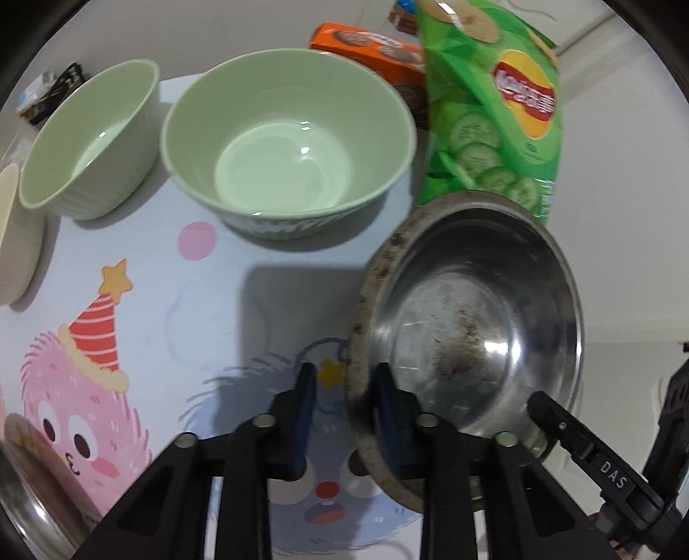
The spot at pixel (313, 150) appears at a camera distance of 6.3 inches.
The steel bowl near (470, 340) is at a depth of 6.4 inches.
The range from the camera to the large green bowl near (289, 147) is 6.1 inches.
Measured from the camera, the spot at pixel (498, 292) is 6.4 inches away.
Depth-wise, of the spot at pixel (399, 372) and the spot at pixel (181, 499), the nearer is the spot at pixel (181, 499).
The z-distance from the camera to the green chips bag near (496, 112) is 4.0 inches.
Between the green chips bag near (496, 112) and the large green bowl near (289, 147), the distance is 5.2 inches.
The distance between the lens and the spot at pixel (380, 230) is 6.5 inches.
